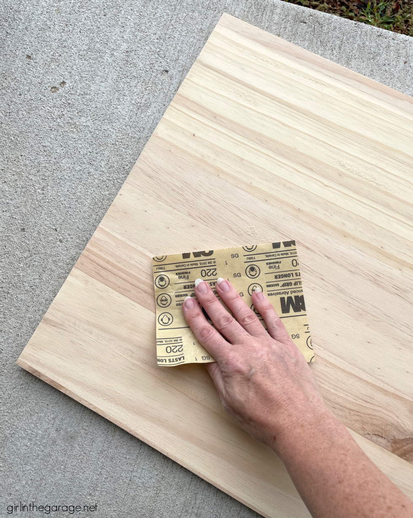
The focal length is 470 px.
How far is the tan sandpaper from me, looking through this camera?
45.0cm
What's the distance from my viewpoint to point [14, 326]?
51.3cm
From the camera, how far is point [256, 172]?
46.8cm
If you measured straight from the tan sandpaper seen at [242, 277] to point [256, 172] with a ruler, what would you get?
10.7cm
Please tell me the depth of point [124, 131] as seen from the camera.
56.1cm
